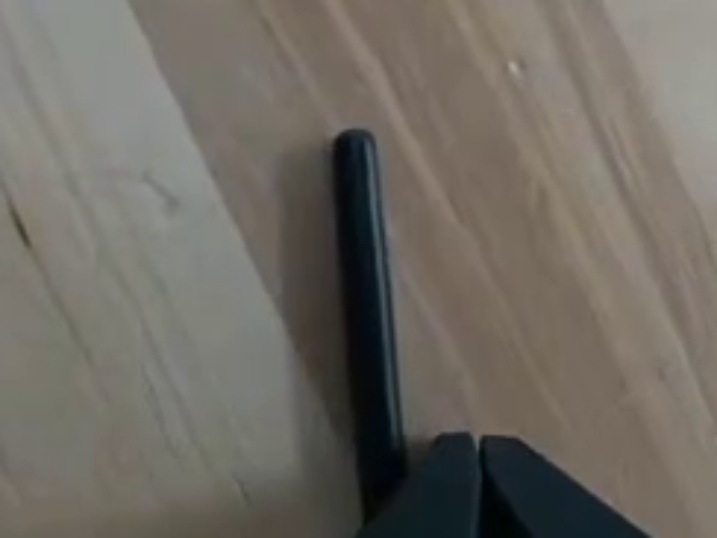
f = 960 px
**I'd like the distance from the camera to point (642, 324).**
Maybe 4.2 inches.

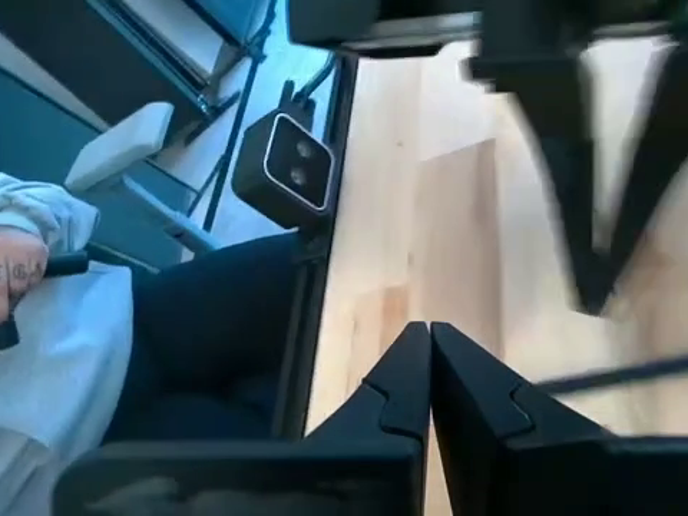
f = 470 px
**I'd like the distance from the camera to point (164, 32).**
Maybe 103.0 inches.

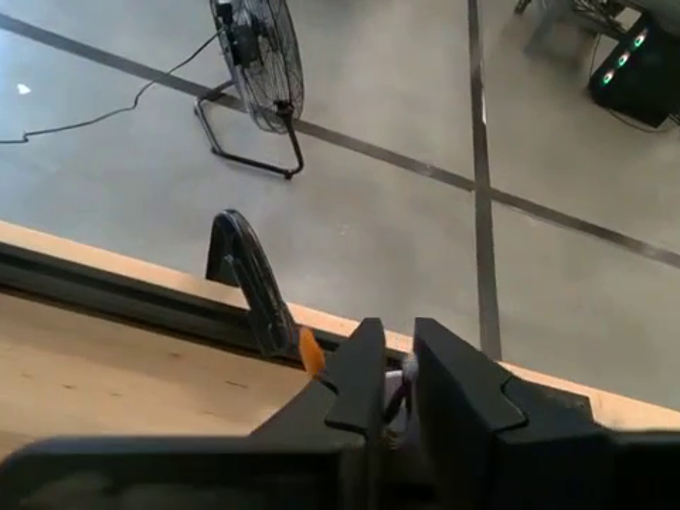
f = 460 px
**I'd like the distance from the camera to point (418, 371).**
Maybe 3.6 inches.

